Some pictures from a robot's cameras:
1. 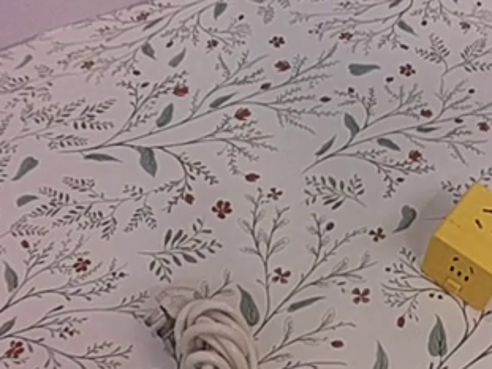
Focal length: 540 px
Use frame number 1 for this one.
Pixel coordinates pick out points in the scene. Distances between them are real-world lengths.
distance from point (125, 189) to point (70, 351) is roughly 15.1 centimeters
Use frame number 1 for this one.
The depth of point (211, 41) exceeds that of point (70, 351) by 18.3 centimeters.
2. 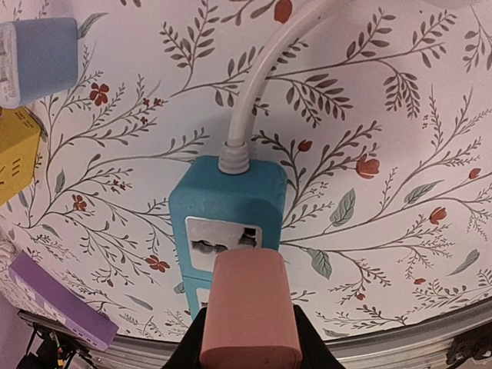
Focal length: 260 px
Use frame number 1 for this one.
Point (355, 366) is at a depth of 36.1 centimeters.
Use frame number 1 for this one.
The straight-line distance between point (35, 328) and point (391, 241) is 29.6 centimeters.
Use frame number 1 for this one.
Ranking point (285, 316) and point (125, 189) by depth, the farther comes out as point (125, 189).
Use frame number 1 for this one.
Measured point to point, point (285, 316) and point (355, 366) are 6.4 centimeters apart.
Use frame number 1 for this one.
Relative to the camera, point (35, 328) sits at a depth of 40.9 centimeters.
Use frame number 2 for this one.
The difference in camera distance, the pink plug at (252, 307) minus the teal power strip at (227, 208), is -3.6 centimeters.
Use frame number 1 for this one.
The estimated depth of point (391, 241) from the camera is 41.3 centimeters.
